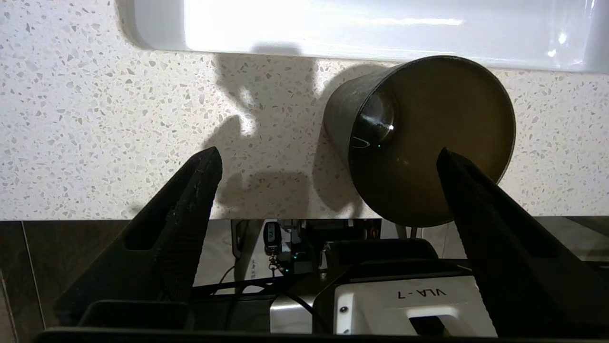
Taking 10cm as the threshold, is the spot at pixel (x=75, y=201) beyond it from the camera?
yes
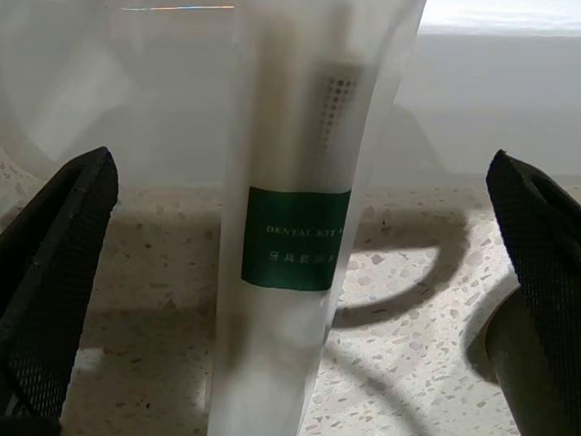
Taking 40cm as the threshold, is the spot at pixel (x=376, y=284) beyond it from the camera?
no
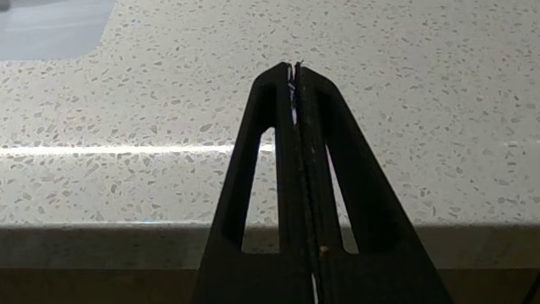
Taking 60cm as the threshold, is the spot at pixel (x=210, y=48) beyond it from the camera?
no
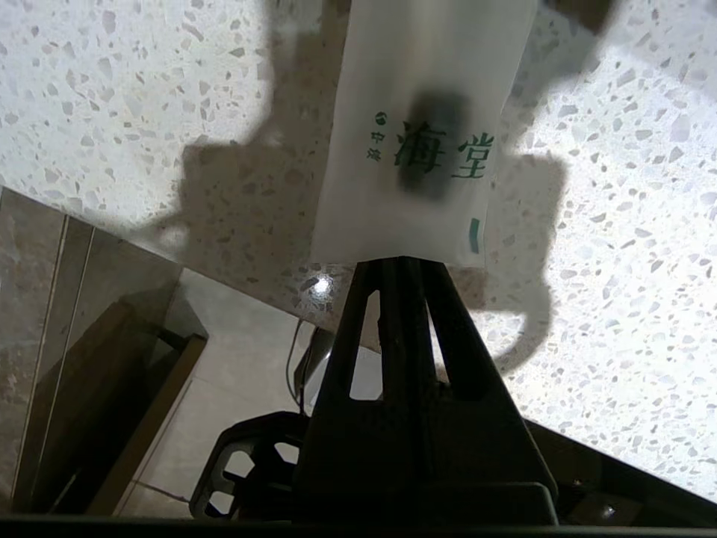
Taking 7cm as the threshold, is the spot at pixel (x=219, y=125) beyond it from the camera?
yes
